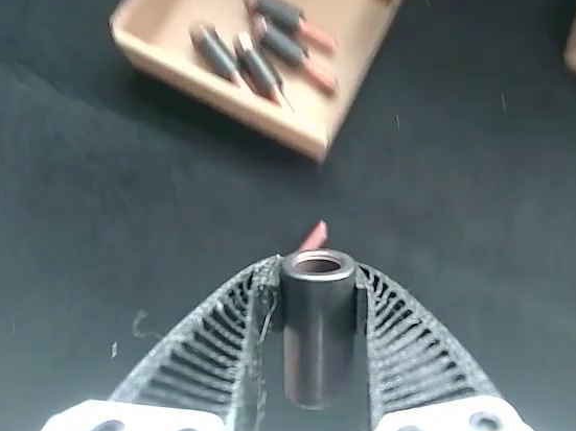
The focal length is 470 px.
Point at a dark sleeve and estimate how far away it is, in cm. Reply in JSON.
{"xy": [314, 333], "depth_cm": 12.1}
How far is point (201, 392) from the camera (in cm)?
8.6
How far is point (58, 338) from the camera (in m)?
0.31
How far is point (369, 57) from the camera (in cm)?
36.7
